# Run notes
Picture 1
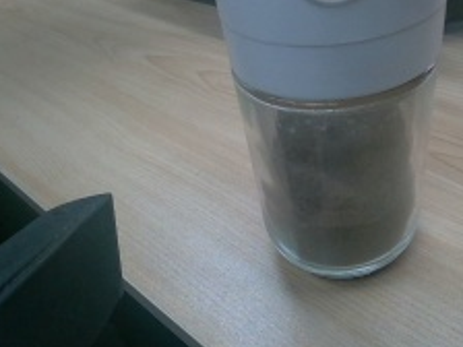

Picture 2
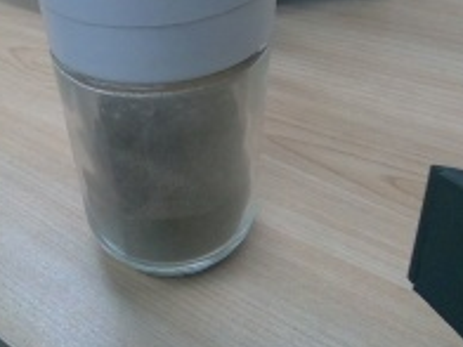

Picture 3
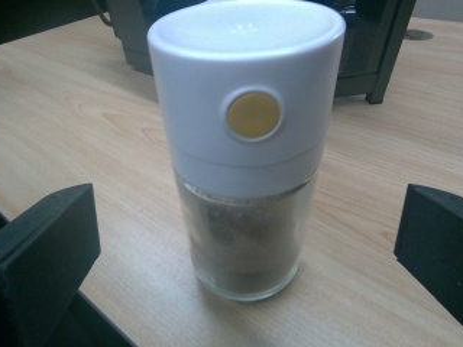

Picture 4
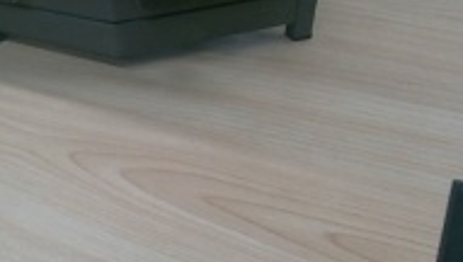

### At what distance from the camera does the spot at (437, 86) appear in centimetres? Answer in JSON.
{"estimate_cm": 29.0}

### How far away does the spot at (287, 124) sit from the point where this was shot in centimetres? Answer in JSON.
{"estimate_cm": 25.5}

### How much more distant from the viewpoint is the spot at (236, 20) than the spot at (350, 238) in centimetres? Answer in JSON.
{"estimate_cm": 10.9}

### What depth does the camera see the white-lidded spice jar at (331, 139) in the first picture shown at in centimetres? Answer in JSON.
{"estimate_cm": 11.4}

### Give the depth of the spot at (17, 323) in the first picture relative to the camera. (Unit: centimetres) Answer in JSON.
{"estimate_cm": 6.4}

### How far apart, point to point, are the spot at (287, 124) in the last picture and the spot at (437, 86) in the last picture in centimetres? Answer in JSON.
{"estimate_cm": 8.7}

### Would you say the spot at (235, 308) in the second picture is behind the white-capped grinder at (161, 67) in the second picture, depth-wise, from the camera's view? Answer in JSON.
{"estimate": true}

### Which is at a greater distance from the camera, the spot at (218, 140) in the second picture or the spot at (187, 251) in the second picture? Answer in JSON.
{"estimate": "spot at (187, 251) in the second picture"}

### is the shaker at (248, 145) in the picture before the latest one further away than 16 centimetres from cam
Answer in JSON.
{"estimate": false}

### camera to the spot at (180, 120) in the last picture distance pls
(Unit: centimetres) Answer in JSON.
{"estimate_cm": 25.6}

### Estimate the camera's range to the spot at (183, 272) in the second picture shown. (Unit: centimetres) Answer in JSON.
{"estimate_cm": 16.5}

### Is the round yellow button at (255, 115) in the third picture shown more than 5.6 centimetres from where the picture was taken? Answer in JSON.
{"estimate": true}

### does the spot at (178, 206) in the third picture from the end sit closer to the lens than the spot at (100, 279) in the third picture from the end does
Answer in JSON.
{"estimate": true}

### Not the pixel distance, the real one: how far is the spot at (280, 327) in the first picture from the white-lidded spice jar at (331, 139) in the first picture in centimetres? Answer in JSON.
{"estimate_cm": 7.1}

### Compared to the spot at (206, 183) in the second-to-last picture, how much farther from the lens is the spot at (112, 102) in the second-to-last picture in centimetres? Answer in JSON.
{"estimate_cm": 22.6}

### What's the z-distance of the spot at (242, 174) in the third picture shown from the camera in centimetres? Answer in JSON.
{"estimate_cm": 9.7}

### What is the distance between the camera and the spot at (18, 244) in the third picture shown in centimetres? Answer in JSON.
{"estimate_cm": 6.0}

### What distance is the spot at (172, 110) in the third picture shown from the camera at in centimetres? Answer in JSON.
{"estimate_cm": 9.2}

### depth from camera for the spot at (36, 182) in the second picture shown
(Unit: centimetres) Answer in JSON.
{"estimate_cm": 19.9}

